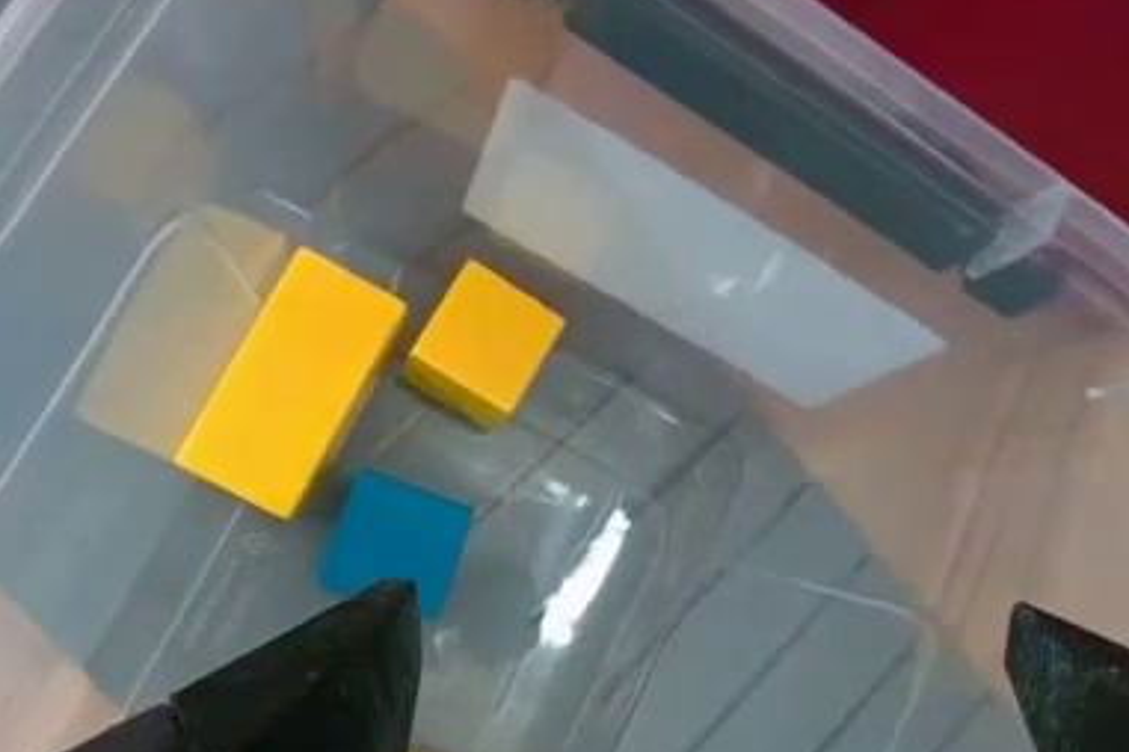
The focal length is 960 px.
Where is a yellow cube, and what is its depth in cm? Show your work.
Position in the image: (487, 338)
Endpoints: (432, 315), (533, 378)
Apparent size = √((533 − 432)² + (378 − 315)²) = 119 px
Physical size ≈ 3.0 cm
Depth = focal length × physical size / apparent size = 960 × 3.0 / 119 = 24.2 cm
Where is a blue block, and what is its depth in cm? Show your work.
Position in the image: (404, 525)
Endpoints: (339, 526), (457, 565)
Apparent size = √((457 − 339)² + (565 − 526)²) = 124 px
Physical size ≈ 3.3 cm
Depth = focal length × physical size / apparent size = 960 × 3.3 / 124 = 25.5 cm
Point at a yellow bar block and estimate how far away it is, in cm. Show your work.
Position in the image: (277, 415)
Endpoints: (232, 492), (359, 278)
Apparent size = √((359 − 232)² + (492 − 278)²) = 249 px
Physical size ≈ 6.0 cm
Depth = focal length × physical size / apparent size = 960 × 6.0 / 249 = 23.1 cm
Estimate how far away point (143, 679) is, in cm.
24.9
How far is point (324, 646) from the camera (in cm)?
8.7
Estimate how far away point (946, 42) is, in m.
0.26
